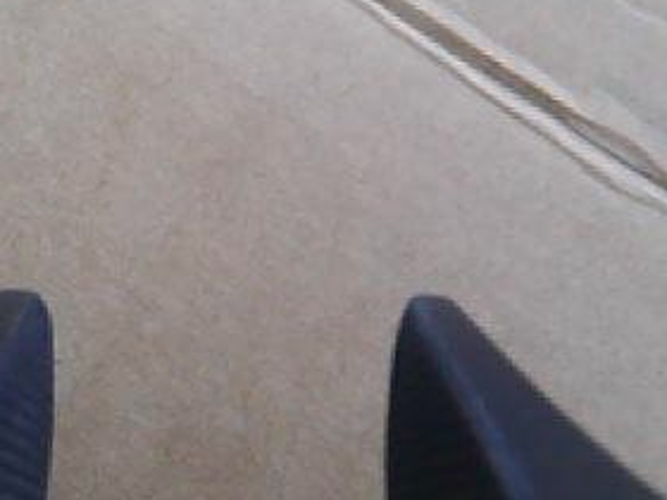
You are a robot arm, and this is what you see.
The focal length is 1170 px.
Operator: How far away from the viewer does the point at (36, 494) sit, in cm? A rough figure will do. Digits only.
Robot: 12
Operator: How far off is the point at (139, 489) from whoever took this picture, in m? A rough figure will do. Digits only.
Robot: 0.20
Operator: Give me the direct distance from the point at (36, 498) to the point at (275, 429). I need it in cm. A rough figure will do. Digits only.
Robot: 9
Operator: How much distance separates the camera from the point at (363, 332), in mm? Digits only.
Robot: 206
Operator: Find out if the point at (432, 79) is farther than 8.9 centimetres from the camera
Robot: Yep
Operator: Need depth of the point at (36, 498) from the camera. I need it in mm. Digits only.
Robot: 115
